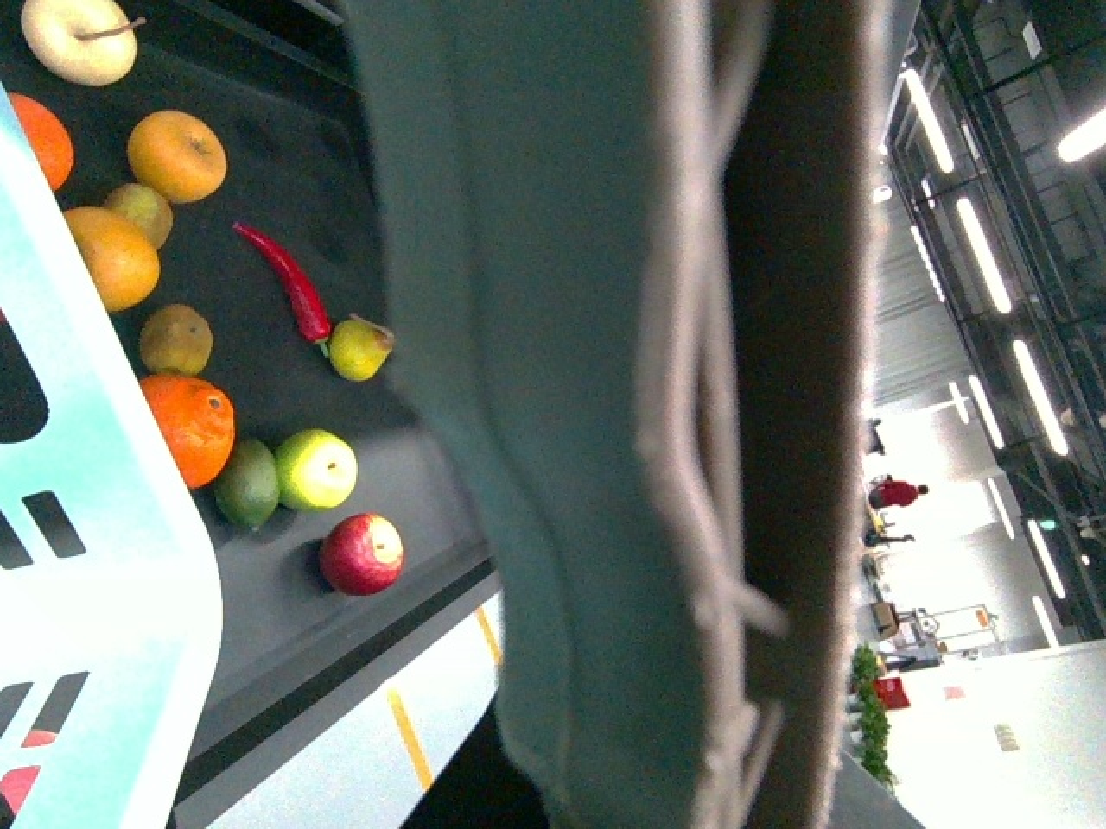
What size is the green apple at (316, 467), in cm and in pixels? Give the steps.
Actual size: about 7.7 cm
Endpoints: (316, 429), (316, 510)
Size in pixels = 510 - 429 = 81 px
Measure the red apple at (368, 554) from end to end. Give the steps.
Actual size: about 8.0 cm
Endpoints: (320, 554), (403, 554)
Size in pixels = 403 - 320 = 83 px
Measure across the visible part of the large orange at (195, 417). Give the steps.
Actual size: about 7.9 cm
Endpoints: (176, 376), (220, 469)
Size in pixels = sqrt((220 - 176)^2 + (469 - 376)^2) = 103 px
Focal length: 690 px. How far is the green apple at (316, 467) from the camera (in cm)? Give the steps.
Depth = focal length * actual size / size in pixels = 690 * 7.7 / 81 = 65.6 cm
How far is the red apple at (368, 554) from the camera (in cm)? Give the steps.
Depth = focal length * actual size / size in pixels = 690 * 8.0 / 83 = 66.5 cm
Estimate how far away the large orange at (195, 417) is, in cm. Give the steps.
Depth = focal length * actual size / size in pixels = 690 * 7.9 / 103 = 52.9 cm
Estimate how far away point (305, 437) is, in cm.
65.2
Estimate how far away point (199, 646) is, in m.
0.224
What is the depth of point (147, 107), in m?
0.687
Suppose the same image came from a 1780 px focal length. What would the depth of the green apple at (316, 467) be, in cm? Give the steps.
Depth = focal length * actual size / size in pixels = 1780 * 7.7 / 81 = 169.2 cm
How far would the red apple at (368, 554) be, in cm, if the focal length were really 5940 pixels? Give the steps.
Depth = focal length * actual size / size in pixels = 5940 * 8.0 / 83 = 572.5 cm
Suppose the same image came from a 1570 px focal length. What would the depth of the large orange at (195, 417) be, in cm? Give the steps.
Depth = focal length * actual size / size in pixels = 1570 * 7.9 / 103 = 120.4 cm
